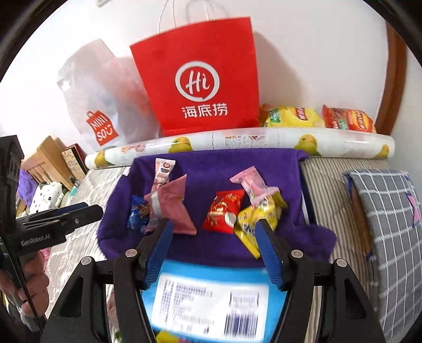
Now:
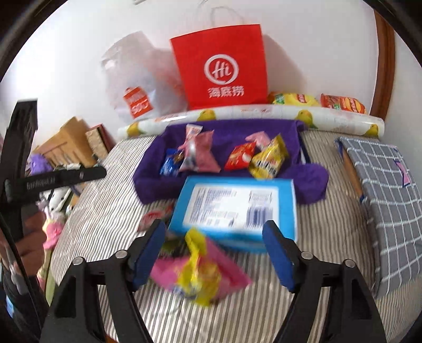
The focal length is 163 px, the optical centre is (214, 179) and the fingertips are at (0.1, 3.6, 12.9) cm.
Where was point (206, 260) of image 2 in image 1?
out of view
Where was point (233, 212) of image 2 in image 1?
[207, 319]
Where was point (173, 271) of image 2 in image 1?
out of view
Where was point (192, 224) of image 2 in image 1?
[162, 325]
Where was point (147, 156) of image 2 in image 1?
[111, 205]
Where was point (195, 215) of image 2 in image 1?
[164, 314]
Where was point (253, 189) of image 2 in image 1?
[235, 287]
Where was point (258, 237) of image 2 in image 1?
out of view
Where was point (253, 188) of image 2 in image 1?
[235, 286]
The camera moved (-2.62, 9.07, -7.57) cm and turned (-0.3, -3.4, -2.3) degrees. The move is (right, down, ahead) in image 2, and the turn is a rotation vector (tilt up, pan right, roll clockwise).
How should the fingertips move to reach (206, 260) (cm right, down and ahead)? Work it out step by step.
Same point in image 1: out of view, so can't triangulate
Depth by eye: about 14.9 cm
Right of the camera: about -0.8 cm
Down from the camera: about 8.2 cm
From the fingertips = (right, down, depth) - fingertips = (-0.8, 8.2, 14.9) - (0.1, 3.6, 12.9) = (-0.9, 4.6, 2.0) cm
Between the fingers? no
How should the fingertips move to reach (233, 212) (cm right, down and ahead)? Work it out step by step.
Same point in image 1: (207, 319)
Lens distortion: too large to triangulate
Depth by eye: about 18.7 cm
Right of the camera = (x - centre x) * depth / focal length = (233 - 214) * 18.7 / 163 = 2.2 cm
Down from the camera = (y - centre y) * depth / focal length = (212 - 179) * 18.7 / 163 = 3.8 cm
From the fingertips = (right, down, depth) - fingertips = (2.2, 3.8, 18.7) - (0.1, 3.6, 12.9) = (2.1, 0.2, 5.8) cm
Between the fingers? no
